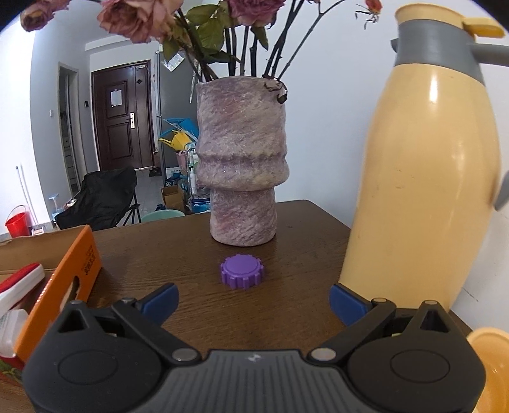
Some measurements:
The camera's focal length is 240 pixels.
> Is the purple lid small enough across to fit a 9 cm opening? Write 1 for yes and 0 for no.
1
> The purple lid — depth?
It's 28.2 cm away.
